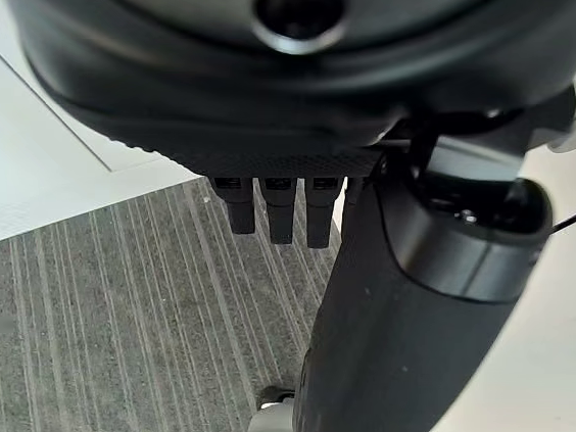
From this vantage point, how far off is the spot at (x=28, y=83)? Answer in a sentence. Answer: It's about 39.5 cm away.
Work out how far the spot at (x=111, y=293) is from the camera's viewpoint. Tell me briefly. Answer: 58.6 cm or so.
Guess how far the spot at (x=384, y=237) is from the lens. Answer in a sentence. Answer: It's 6.3 cm away.
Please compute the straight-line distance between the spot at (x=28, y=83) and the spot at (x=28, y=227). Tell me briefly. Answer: Close to 36.0 cm.
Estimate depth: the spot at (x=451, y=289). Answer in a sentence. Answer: I'd say 5.8 cm.
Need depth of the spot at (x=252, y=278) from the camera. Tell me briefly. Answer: Estimated at 58.9 cm.
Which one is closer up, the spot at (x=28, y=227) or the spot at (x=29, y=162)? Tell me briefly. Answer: Closer: the spot at (x=29, y=162)
